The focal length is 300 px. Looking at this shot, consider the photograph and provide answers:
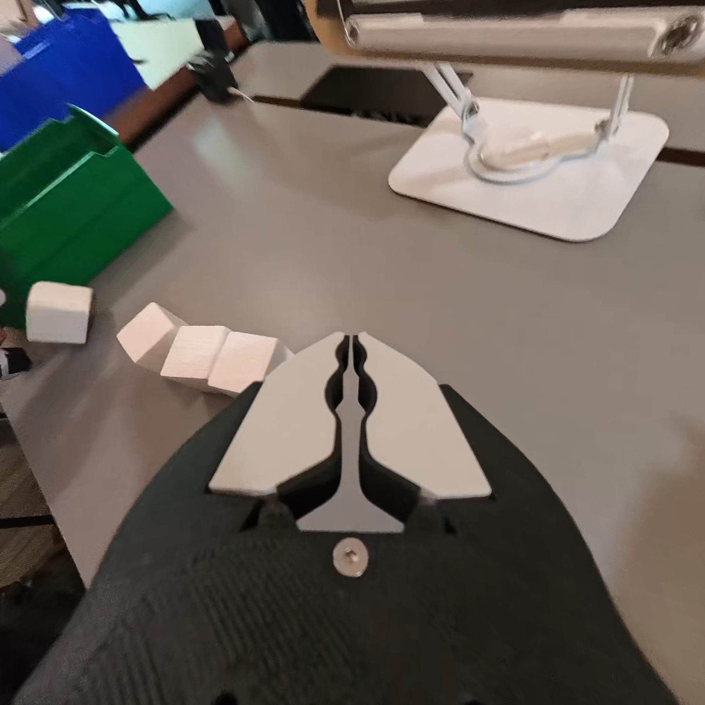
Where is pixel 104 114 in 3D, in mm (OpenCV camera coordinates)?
(-476, -456, 568)

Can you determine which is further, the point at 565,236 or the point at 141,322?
the point at 141,322

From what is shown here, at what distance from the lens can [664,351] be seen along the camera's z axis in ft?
0.68

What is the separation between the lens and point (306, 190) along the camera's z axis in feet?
1.25

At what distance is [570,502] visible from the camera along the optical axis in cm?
18.5

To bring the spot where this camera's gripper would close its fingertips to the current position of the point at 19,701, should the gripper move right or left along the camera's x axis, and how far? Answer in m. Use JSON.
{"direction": "left", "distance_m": 0.044}

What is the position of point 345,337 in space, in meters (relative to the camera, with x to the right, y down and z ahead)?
(-0.003, -0.006, 0.125)

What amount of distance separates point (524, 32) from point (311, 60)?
1.769 ft

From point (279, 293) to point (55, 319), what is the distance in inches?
9.84

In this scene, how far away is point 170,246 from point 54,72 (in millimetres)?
415

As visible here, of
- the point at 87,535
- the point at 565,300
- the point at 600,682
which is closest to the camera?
the point at 600,682

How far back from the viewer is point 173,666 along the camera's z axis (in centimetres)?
3.9

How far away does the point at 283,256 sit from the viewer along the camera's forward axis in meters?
0.34

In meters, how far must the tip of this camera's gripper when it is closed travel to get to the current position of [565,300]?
0.20

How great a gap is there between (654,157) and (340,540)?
40.4cm

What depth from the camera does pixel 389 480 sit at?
0.07 metres

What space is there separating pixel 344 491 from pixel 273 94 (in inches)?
25.15

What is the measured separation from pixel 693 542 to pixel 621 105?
300 mm

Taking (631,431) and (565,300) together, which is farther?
(565,300)

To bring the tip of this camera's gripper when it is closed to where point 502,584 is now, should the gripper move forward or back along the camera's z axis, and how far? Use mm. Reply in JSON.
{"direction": "back", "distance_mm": 98}

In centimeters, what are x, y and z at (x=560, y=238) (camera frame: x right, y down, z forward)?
(18.3, -10.1, 26.0)

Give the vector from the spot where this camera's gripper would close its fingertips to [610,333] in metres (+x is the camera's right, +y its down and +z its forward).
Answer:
(0.192, -0.007, 0.073)

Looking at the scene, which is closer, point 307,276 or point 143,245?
point 307,276

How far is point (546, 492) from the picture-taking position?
0.216 feet

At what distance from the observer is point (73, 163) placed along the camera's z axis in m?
0.48

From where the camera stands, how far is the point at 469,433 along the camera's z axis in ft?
0.26

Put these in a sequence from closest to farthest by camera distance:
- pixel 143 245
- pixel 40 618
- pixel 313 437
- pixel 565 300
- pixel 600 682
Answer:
pixel 600 682, pixel 313 437, pixel 565 300, pixel 40 618, pixel 143 245
